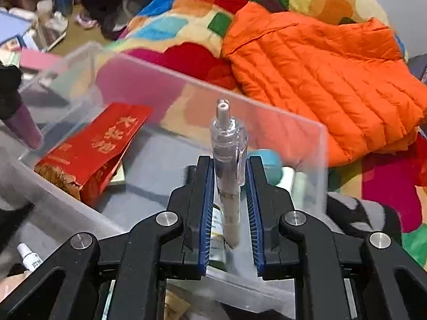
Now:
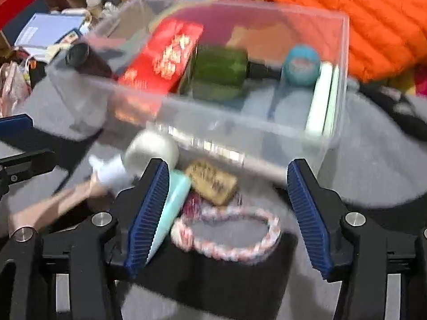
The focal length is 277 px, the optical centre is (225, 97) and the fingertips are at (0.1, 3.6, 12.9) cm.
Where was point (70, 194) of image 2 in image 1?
out of view
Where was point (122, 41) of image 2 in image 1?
[63, 88]
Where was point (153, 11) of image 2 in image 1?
[101, 57]
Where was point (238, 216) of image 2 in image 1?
out of view
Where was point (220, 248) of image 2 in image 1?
out of view
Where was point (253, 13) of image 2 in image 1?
[213, 94]
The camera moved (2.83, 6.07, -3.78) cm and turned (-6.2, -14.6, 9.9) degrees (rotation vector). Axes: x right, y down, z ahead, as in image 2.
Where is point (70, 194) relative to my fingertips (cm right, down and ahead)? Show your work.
In image 1: out of view, so can't triangulate
Depth by eye ≈ 18.8 cm
Right of the camera ≈ -12.4 cm
Down from the camera ≈ 7.8 cm
Offset = (right, down, depth) - fingertips = (-12.4, 7.8, 18.8) - (0.1, 3.6, 12.9) = (-12.5, 4.2, 5.9) cm
If I closed now, would that point be between the fingertips? no
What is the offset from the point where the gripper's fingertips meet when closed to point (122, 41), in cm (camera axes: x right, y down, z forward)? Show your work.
In image 1: (63, 88)
Lens distortion: too large to triangulate
Depth by eye ≈ 32.0 cm
Right of the camera ≈ -12.6 cm
Down from the camera ≈ -6.9 cm
Offset = (right, down, depth) - fingertips = (-12.6, -6.9, 32.0) - (0.1, 3.6, 12.9) = (-12.7, -10.5, 19.1) cm
If I closed now, would that point be between the fingertips? no
